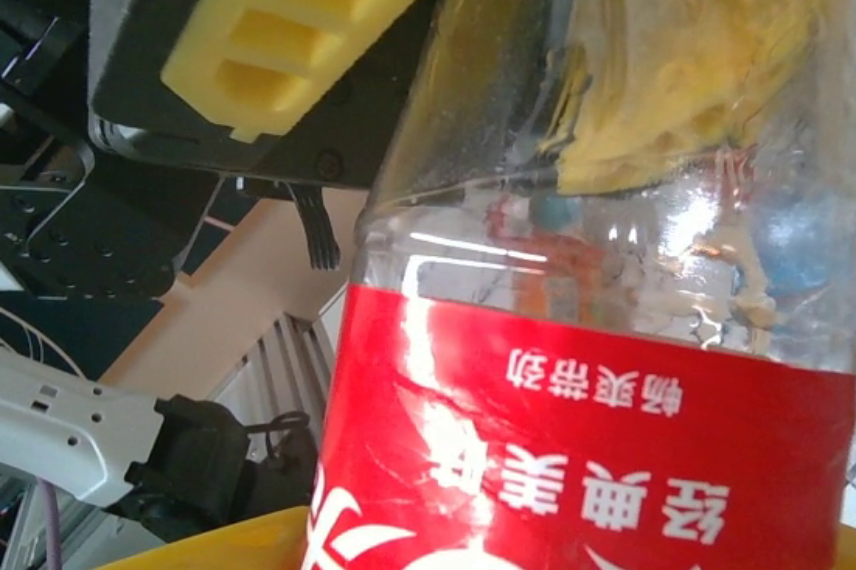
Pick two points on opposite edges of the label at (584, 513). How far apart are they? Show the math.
Real size ≈ 4.9 cm
Endpoints: (319, 476), (832, 549)
Size in pixels = √((832 - 319)² + (549 - 476)²) = 518 px
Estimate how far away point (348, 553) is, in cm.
5.6
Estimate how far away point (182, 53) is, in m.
0.069
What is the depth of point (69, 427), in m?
0.357
